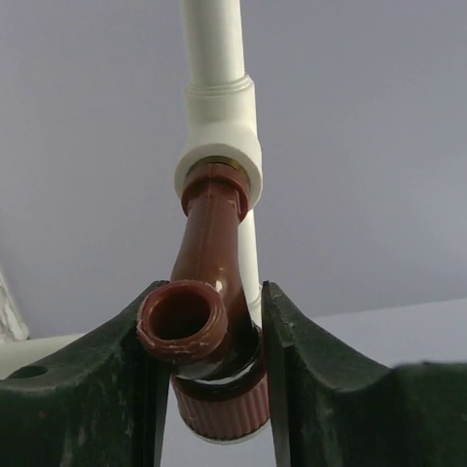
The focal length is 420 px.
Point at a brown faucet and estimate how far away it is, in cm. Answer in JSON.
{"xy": [211, 370], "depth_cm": 10.7}
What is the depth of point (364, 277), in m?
0.71
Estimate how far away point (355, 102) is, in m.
0.58
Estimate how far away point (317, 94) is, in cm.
56.8
